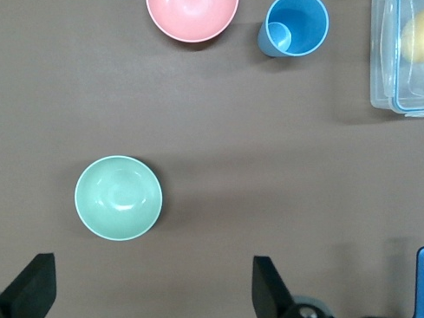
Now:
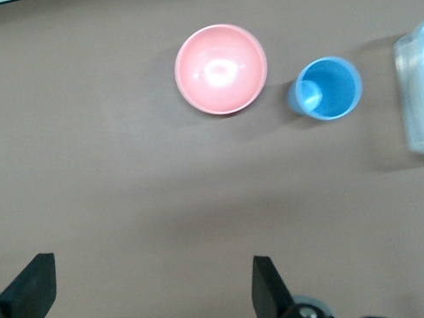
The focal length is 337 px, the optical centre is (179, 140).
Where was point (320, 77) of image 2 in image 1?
[293, 17]
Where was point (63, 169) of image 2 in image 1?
[19, 85]
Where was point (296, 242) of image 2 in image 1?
[248, 183]
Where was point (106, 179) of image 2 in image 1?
[63, 101]
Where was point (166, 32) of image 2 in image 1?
out of view
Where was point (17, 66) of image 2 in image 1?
out of view
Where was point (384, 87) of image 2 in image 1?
[355, 38]
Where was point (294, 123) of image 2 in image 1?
[261, 64]
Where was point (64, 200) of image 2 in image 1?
[18, 118]
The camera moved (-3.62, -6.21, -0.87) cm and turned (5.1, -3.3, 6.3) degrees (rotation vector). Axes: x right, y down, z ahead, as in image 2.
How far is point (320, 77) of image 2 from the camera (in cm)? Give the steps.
Same point in image 1: (293, 17)
Lens distortion: small
Corrected for the turn = (293, 17) rotated by (-5.1, 3.3, -6.3) degrees = (299, 35)
Disparity in y = 35 - 77 = -42 px
Pixels from centre = 35 - 140 = -105 px
Depth = (focal length · move down - pixels from centre · move ahead) / disparity = (337 · (-6.21) - (-105) · (-0.87)) / (-42) = (-2092.77 - 91.35) / (-42) = -2184.12 / (-42) = 52.0 cm
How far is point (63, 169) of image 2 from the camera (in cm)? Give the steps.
Same point in image 1: (19, 85)
Lens distortion: small
Corrected for the turn = (19, 85) rotated by (-5.1, 3.3, -6.3) degrees = (40, 133)
Disparity in y = 133 - 169 = -36 px
Pixels from centre = 133 - 140 = -7 px
Depth = (focal length · move down - pixels from centre · move ahead) / disparity = (337 · (-6.21) - (-7) · (-0.87)) / (-36) = (-2092.77 - 6.09) / (-36) = -2098.86 / (-36) = 58.3 cm
